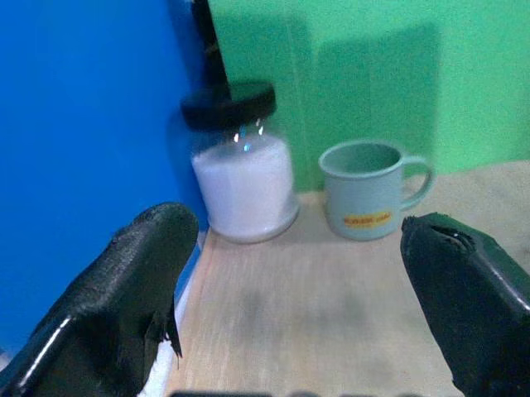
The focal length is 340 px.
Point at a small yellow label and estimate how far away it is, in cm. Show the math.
Location: (368, 221)
Opposite edges: (344, 222), (390, 218)
Apparent size = √((390 - 344)² + (222 - 218)²) = 46 px
True size ≈ 4.5 cm
Depth = focal length × true size / apparent size = 340 × 4.5 / 46 = 33.3 cm
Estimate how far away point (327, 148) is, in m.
0.422
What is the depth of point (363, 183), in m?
0.313
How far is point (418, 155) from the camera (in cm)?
42.3
